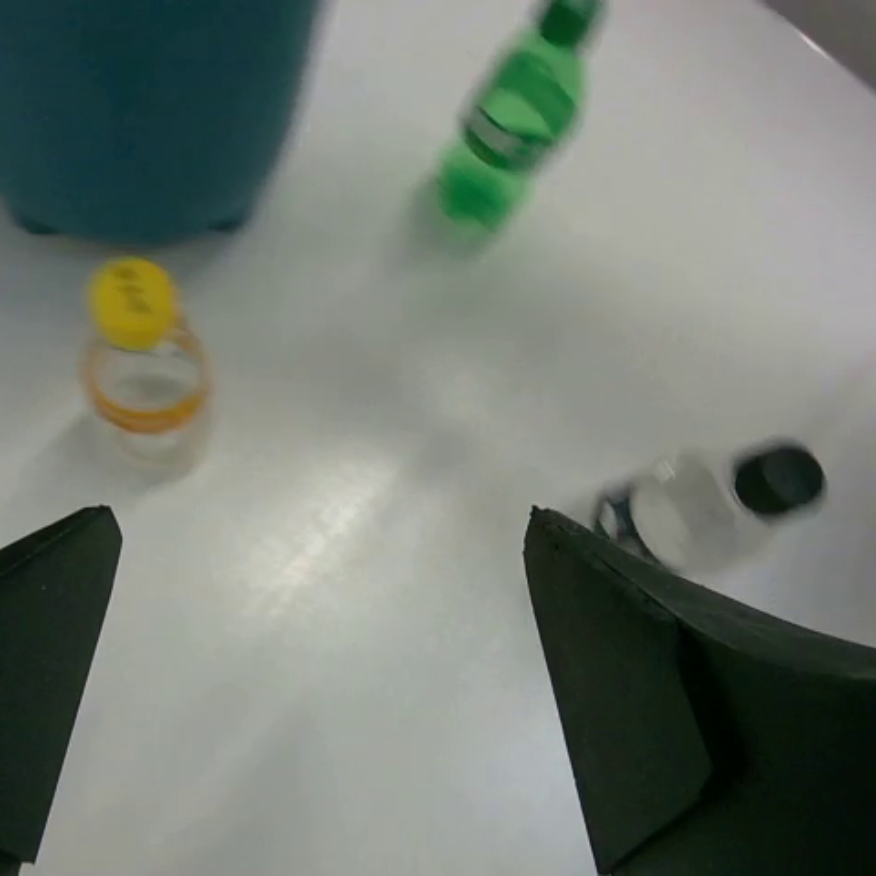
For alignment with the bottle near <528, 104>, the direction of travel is right.
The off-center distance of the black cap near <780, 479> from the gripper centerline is 177 mm right.
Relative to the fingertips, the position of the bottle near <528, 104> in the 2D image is higher.
